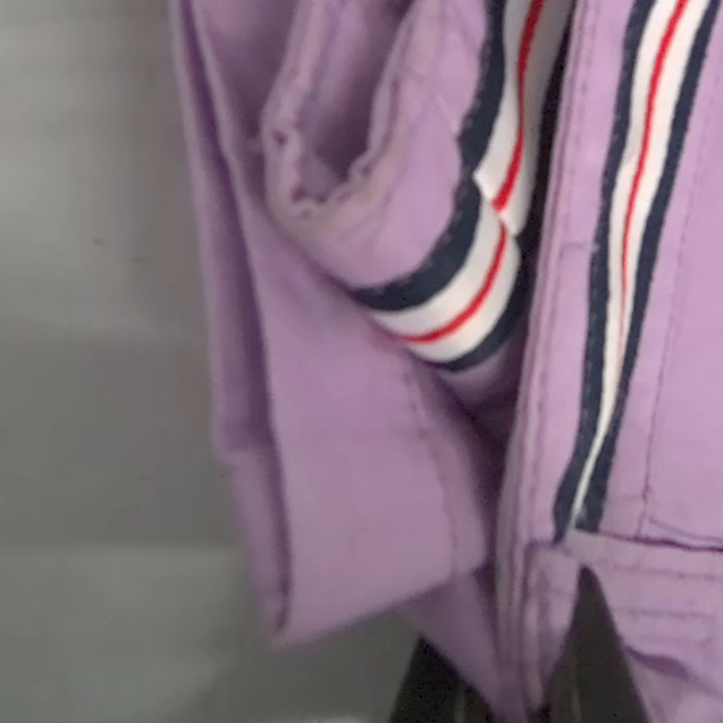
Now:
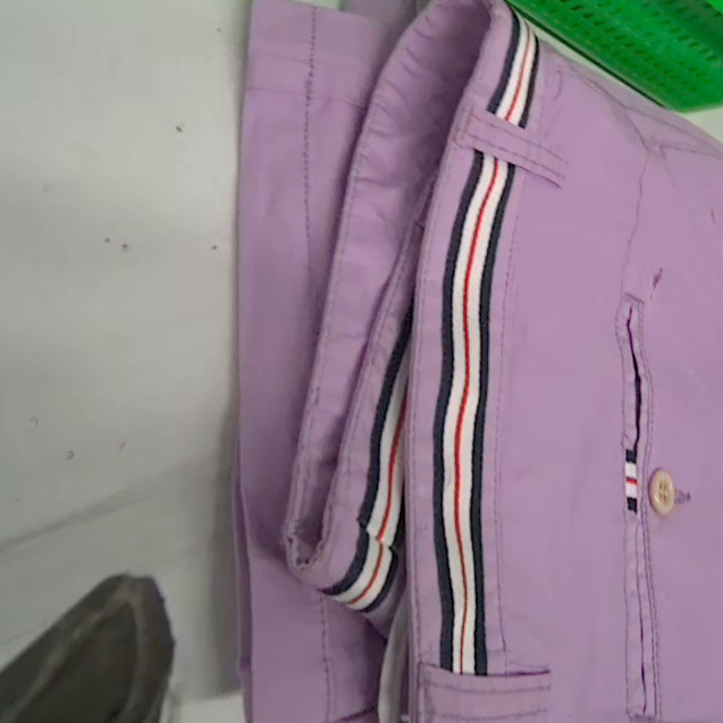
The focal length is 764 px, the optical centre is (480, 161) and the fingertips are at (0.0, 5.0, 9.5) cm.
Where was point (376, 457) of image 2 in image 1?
[497, 27]
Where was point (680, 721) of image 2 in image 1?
out of view
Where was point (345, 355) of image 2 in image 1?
out of view
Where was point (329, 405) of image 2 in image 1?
out of view
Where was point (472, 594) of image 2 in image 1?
[621, 386]
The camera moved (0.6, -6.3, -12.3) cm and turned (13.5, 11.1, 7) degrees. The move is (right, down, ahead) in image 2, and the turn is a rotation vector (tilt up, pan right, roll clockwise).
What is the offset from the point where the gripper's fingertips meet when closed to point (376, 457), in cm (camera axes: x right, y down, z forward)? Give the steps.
Same point in image 1: (497, 27)
Lens distortion: small, but non-square pixels can throw off triangulation
Estimated depth ≈ 20.1 cm
Right of the camera ≈ -2.8 cm
Down from the camera ≈ 7.3 cm
From the fingertips = (right, down, depth) - fingertips = (-2.8, 7.3, 20.1) - (0.0, 5.0, 9.5) = (-2.8, 2.3, 10.6) cm
Between the fingers? no
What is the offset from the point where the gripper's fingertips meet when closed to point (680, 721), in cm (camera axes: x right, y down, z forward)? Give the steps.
Same point in image 1: out of view, so can't triangulate
Estimated depth ≈ 25.1 cm
Right of the camera ≈ 6.5 cm
Down from the camera ≈ 17.3 cm
From the fingertips = (right, down, depth) - fingertips = (6.5, 17.3, 25.1) - (0.0, 5.0, 9.5) = (6.5, 12.3, 15.6) cm
Between the fingers? no
